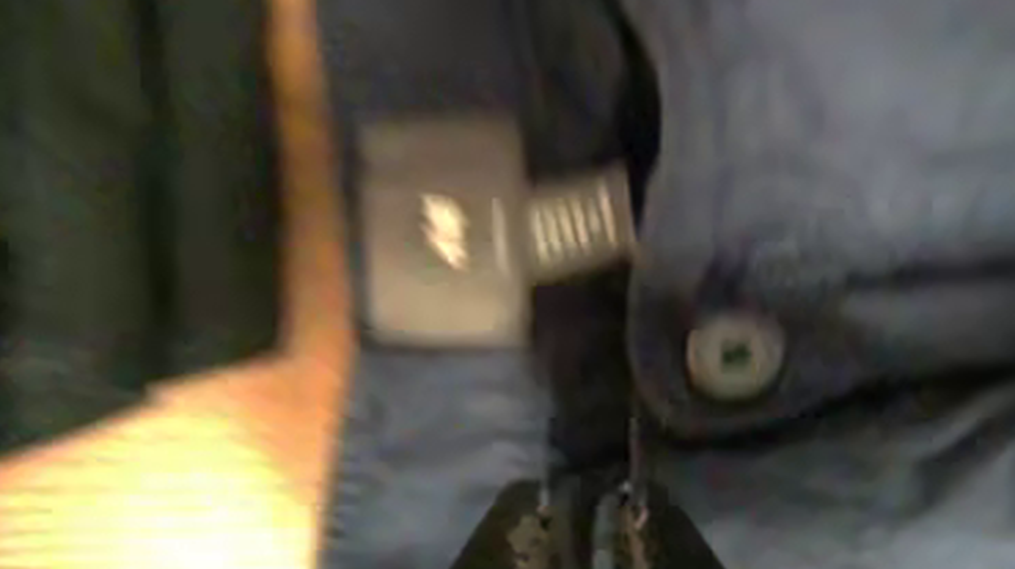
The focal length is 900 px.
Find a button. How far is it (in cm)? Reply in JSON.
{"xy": [735, 342], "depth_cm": 16.7}
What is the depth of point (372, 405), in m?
0.165
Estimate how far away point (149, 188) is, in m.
0.149
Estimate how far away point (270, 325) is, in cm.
16.0
